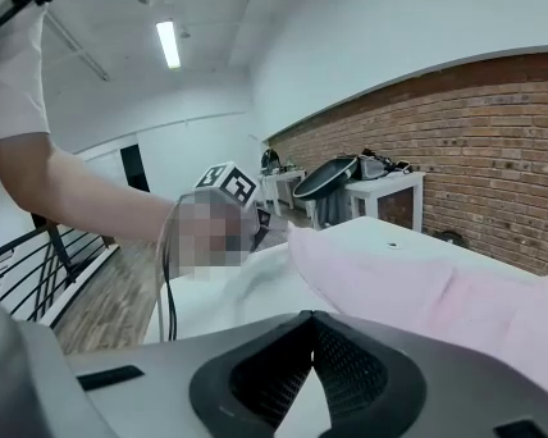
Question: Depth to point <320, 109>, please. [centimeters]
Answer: 185.9

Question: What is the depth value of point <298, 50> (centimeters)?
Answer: 183.7

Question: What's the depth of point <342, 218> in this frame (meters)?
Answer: 1.213

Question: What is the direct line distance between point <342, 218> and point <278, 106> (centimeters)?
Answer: 239.6

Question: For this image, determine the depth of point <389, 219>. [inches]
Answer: 60.0

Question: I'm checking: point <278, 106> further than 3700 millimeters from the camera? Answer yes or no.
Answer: no

